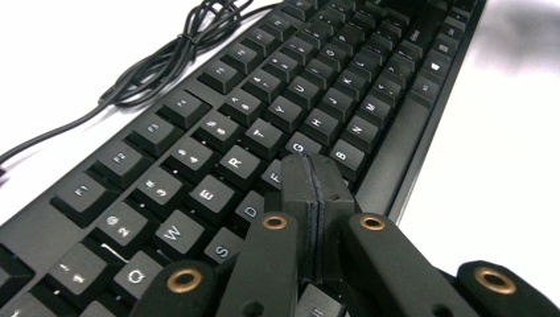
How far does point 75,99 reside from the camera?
16.0cm

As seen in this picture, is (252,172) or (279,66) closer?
(252,172)

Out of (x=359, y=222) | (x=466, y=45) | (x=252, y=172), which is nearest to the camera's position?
(x=359, y=222)

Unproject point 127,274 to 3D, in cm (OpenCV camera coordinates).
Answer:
(-5.3, 4.0, 9.8)

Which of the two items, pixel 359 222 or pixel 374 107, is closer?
pixel 359 222

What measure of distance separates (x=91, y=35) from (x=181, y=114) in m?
0.115

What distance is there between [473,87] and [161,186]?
8.56 inches

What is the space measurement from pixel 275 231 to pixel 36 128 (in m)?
0.153

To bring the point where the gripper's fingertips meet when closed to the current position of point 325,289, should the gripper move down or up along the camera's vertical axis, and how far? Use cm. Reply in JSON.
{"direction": "down", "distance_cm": 3.6}

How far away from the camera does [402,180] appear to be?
0.457ft

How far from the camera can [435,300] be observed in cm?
4.6

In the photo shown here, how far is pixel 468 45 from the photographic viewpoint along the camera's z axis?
209mm

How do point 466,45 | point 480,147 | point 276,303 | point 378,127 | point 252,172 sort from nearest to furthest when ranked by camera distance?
1. point 276,303
2. point 252,172
3. point 378,127
4. point 480,147
5. point 466,45

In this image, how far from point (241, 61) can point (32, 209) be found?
0.115 meters

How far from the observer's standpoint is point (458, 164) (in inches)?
6.56

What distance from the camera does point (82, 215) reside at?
0.106 metres

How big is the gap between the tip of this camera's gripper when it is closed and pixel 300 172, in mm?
24

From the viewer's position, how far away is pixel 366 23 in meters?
0.197

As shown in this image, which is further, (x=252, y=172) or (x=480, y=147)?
(x=480, y=147)

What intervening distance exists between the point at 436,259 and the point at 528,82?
6.96 inches

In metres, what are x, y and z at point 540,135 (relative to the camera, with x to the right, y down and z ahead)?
(0.172, -0.015, 0.188)

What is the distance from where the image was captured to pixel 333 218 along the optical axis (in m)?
0.075

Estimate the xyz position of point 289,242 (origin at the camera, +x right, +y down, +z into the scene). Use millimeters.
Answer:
(2, 18, 61)

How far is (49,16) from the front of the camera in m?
0.195

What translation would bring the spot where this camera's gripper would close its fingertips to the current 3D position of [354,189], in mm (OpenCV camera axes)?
(26, 7, 22)

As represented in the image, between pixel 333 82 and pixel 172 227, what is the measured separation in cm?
11.8

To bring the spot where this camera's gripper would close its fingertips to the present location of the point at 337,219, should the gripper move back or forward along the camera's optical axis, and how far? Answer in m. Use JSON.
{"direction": "back", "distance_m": 0.038}
